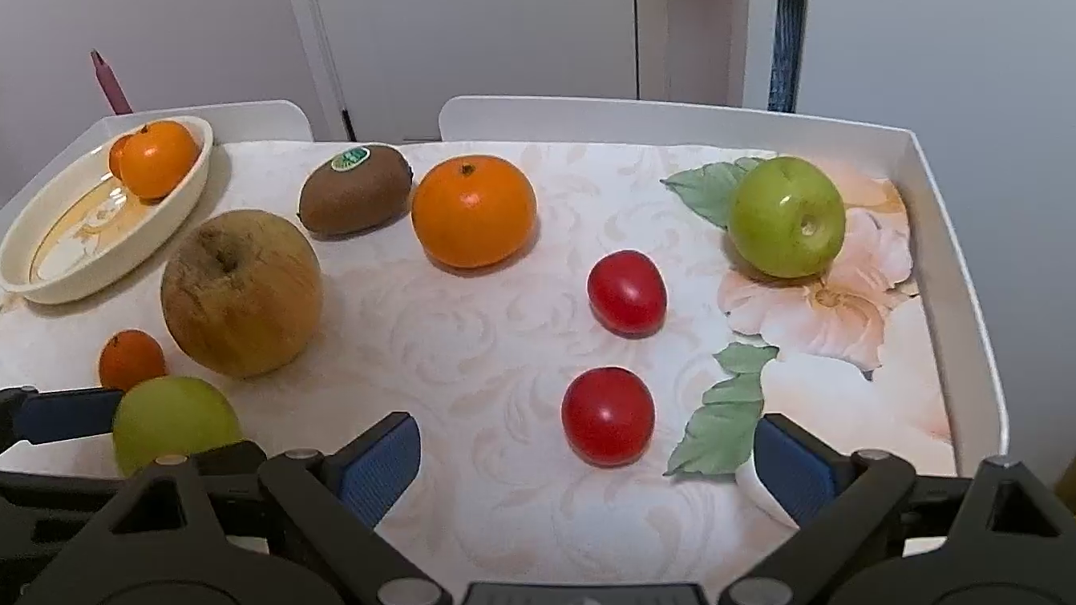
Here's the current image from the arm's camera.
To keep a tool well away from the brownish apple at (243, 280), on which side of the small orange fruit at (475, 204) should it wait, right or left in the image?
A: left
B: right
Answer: B
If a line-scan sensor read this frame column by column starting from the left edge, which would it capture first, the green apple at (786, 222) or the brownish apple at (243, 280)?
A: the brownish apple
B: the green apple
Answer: A
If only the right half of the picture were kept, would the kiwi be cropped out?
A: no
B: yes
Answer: B
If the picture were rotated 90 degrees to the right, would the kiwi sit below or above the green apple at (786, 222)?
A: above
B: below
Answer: A
